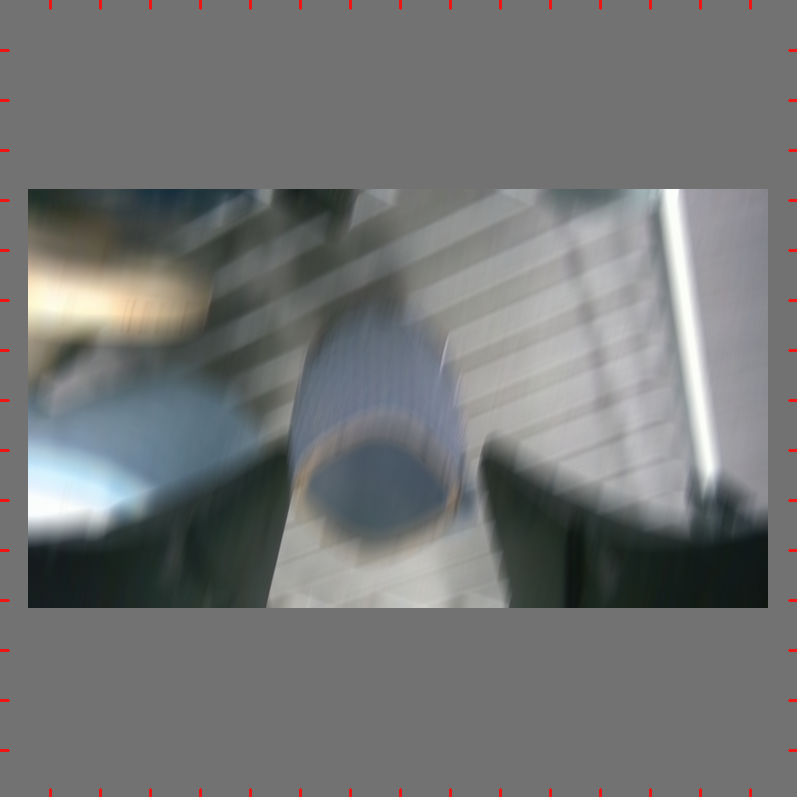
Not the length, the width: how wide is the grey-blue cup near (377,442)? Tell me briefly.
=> 5.5 cm wide.
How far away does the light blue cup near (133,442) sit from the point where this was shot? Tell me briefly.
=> That's 11.5 cm.
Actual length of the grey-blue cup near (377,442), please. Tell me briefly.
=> Maybe 8.4 cm.
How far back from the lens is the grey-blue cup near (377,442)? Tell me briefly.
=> Estimated at 10.2 cm.
